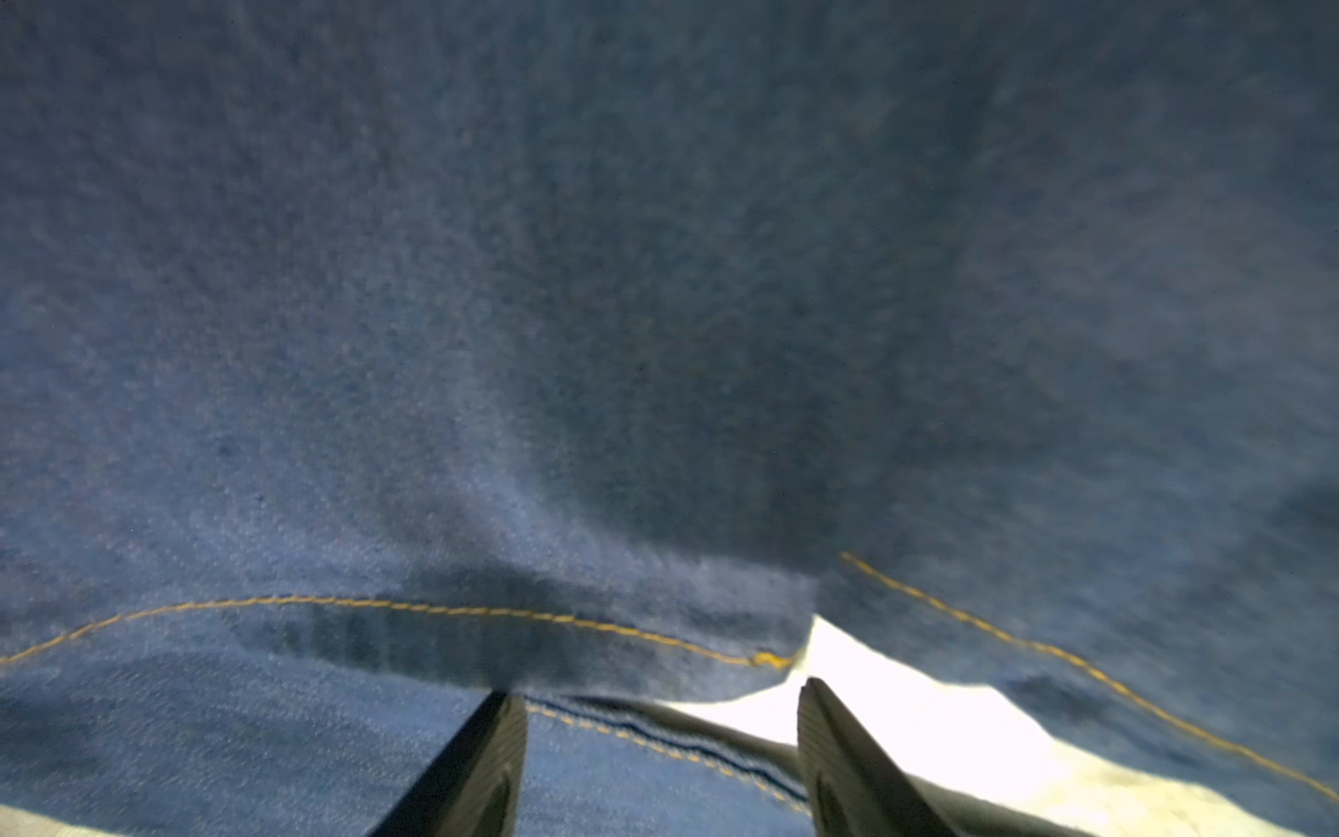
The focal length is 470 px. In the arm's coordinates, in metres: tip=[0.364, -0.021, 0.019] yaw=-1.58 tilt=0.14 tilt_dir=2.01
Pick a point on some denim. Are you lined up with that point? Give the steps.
Denim: pixel (513, 321)
Where the gripper would land: (665, 660)
Gap right in the image ≈ -0.021 m
Gap up in the image ≈ 0.071 m
Image right, in the arm's axes = (cos(yaw), sin(yaw)) = (cos(-1.58), sin(-1.58)) = (-0.009, -1.000)
Image up, in the arm's axes = (-sin(yaw), cos(yaw)) = (1.000, -0.009)
Move = gap right × image right + gap up × image up = -0.021 × (-0.009, -1.000) + 0.071 × (1.000, -0.009) = (0.071, 0.020) m
Target = tip + move = (0.364, -0.021) + (0.071, 0.020) = (0.435, -0.001) m
Length of the move = √(0.071² + 0.020²) = 0.074 m
Lined up (within 0.02 m)? 0.074 ≥ 0.02, so no
